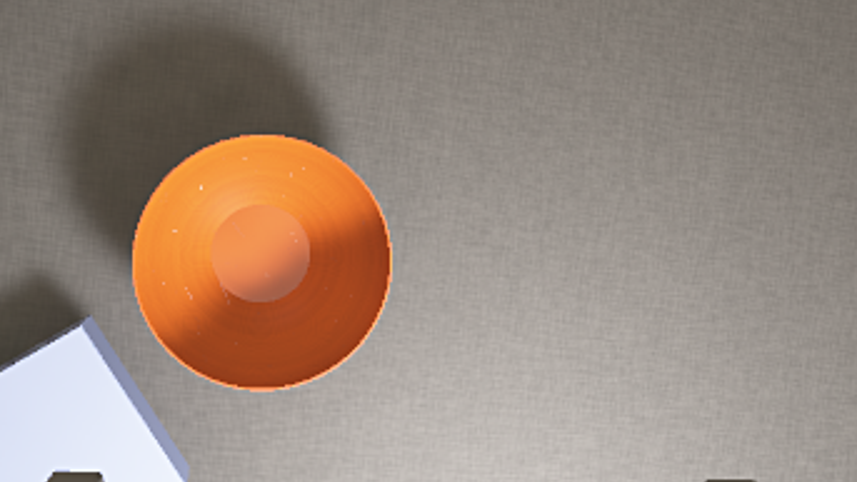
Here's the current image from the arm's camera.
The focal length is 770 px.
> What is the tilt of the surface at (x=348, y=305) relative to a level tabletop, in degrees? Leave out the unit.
56
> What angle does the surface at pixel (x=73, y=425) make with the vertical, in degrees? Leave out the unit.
90
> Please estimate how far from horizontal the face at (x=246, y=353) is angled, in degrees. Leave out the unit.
55
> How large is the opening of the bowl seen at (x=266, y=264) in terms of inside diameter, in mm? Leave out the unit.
147
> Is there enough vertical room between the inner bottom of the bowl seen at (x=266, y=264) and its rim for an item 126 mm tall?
no
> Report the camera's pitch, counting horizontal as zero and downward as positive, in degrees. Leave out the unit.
74
